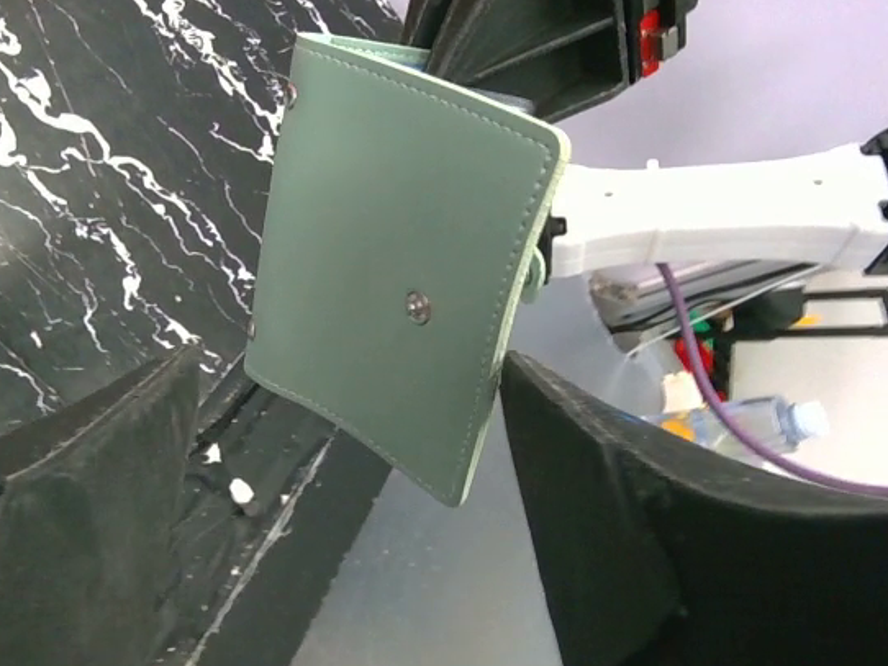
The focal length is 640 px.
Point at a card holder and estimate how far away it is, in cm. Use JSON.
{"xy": [413, 185], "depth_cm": 14.4}
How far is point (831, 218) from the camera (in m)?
0.38
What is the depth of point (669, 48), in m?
0.19
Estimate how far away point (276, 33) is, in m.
0.53
